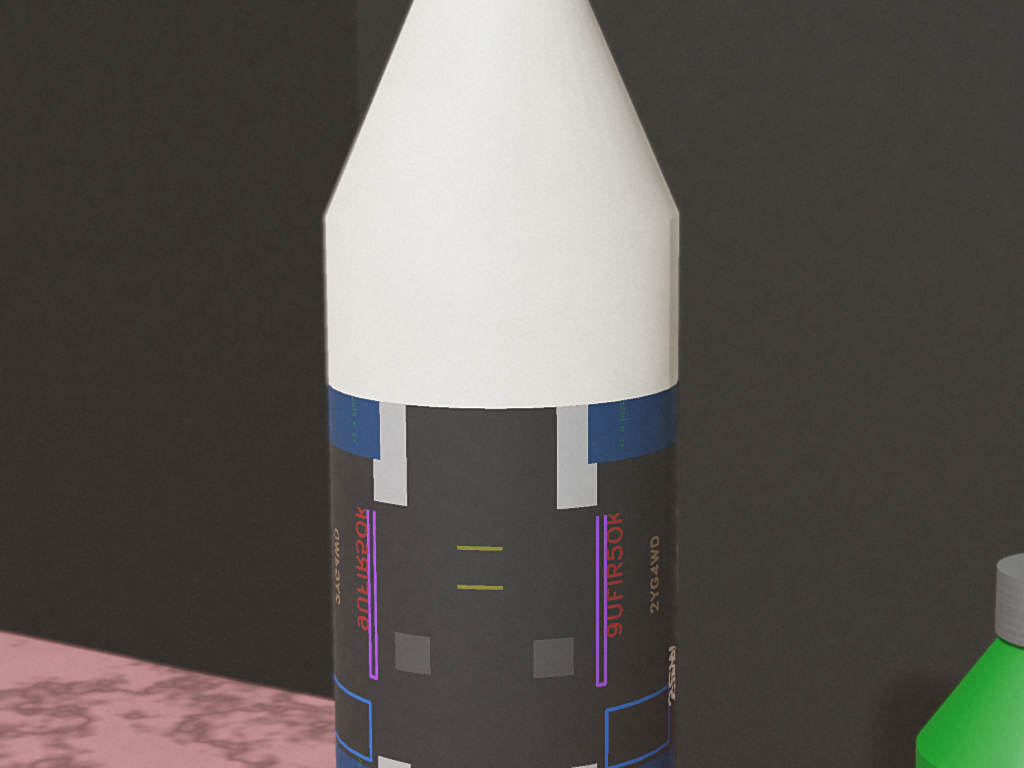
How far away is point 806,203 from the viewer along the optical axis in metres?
0.963

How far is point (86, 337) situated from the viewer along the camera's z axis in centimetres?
330.1

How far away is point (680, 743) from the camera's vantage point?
1037 mm

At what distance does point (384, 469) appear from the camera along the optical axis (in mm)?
461

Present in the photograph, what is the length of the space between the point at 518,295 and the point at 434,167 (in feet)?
0.102

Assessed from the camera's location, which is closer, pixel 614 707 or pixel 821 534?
pixel 614 707

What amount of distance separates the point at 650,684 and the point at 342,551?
7.2cm

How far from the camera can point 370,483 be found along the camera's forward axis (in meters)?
0.465

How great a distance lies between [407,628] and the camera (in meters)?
0.463

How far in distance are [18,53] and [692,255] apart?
244.5 centimetres

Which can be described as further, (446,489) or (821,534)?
(821,534)

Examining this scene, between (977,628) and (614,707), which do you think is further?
(977,628)

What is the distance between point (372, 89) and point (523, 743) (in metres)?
0.665

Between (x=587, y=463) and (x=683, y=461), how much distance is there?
0.563m

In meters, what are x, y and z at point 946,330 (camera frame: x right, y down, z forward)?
(0.182, -0.022, 0.935)

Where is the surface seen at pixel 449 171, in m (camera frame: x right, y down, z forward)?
(-0.013, -0.043, 0.449)

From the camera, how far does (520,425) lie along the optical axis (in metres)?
0.451

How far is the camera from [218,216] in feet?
10.478

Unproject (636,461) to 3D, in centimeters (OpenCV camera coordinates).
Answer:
(2.6, 1.6, 46.4)

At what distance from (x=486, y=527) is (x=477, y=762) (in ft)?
0.164

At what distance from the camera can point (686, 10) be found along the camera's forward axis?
38.71 inches
